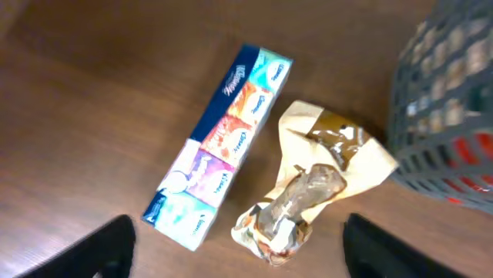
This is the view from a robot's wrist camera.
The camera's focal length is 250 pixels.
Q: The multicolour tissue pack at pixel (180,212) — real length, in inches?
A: 10.4 inches
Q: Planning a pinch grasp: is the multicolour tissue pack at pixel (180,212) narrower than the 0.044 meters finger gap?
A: nope
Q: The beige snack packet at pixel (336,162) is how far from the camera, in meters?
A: 0.310 meters
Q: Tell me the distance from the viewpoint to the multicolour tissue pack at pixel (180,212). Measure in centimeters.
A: 28.7 centimeters
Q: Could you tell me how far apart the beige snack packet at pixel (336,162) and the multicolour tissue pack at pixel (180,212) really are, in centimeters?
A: 19.6 centimeters
